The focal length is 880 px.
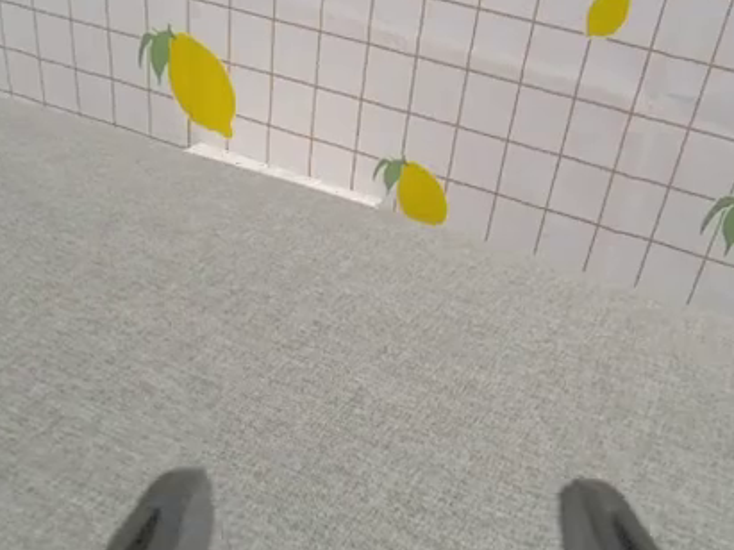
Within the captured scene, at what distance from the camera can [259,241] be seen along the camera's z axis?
29.3 centimetres

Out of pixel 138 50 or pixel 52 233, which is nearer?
pixel 52 233

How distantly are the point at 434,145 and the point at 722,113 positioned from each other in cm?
25.2

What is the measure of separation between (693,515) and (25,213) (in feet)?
0.716

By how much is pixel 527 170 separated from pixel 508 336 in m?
0.588

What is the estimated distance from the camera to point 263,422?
206 mm

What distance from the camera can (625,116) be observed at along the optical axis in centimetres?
77.4

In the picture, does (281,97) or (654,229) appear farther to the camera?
(281,97)

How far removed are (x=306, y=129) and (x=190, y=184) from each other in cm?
59.5

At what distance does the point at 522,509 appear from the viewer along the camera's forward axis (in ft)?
0.625

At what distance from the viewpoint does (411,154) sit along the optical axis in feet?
2.867

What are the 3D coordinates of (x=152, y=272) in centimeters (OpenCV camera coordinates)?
(-6.3, 0.0, 26.3)

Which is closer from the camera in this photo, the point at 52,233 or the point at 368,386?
the point at 368,386

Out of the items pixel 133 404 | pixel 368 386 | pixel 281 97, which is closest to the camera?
pixel 133 404

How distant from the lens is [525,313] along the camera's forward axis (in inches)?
10.92

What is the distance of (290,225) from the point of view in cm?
30.7

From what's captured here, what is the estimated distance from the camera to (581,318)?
28.1cm

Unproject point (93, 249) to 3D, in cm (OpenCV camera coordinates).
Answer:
(-8.3, -0.7, 27.0)

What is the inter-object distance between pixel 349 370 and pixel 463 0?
62.7 centimetres

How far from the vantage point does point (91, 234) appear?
10.99 inches

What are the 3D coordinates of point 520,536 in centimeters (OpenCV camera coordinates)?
(3.3, 5.6, 18.3)

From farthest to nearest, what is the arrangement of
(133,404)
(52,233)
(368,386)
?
1. (52,233)
2. (368,386)
3. (133,404)

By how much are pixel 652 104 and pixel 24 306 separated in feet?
2.091
